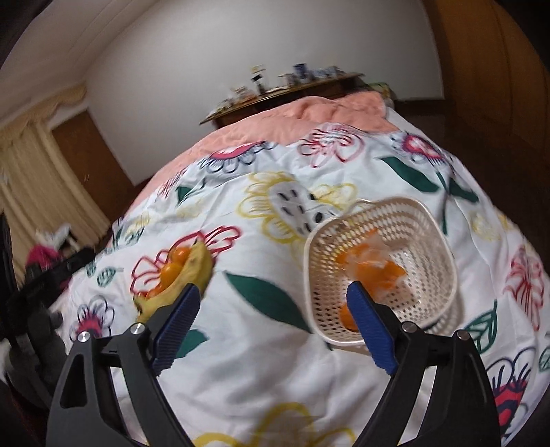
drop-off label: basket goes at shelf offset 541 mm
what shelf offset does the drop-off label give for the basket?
541 mm
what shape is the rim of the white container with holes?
Rounded, roughly oval
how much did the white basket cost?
I can't tell the basket's price from the photo.
Tell me how far it is between the white basket at 380,271 and the surface at 255,71. I need it in cm. Roughly is fine.
291cm
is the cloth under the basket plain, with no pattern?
No, it has a pattern of colorful flowers and leaves.
